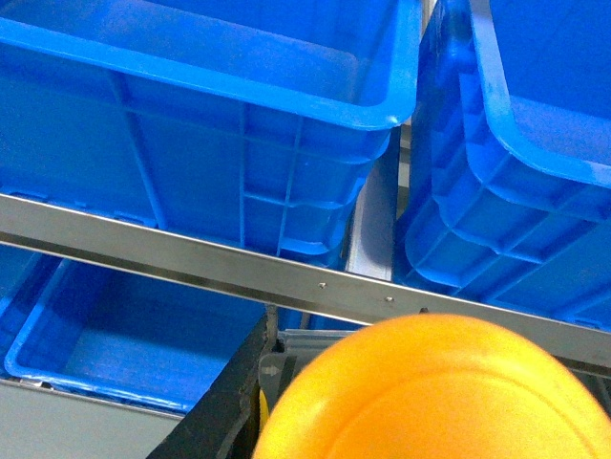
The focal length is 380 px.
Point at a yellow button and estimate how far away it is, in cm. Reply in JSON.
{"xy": [431, 392], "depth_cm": 5.9}
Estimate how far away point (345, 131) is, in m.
0.18
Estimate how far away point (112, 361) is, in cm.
71.0
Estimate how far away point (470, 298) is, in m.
0.30
